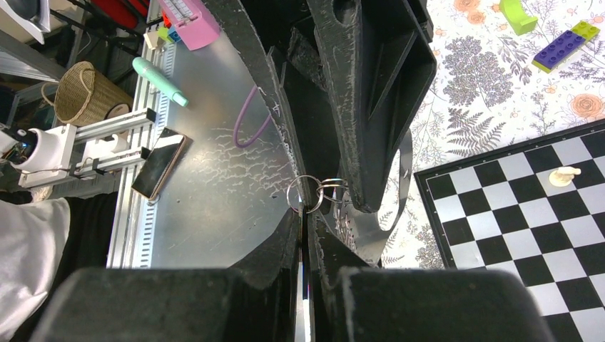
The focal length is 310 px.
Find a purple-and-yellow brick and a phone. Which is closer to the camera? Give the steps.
Purple-and-yellow brick: pixel (566, 44), depth ~ 47.8 cm
Phone: pixel (150, 179), depth ~ 69.4 cm
Depths: 47.8 < 69.4
Answer: purple-and-yellow brick
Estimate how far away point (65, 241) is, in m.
0.796
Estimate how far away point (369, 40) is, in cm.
12.9
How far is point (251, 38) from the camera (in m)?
0.131
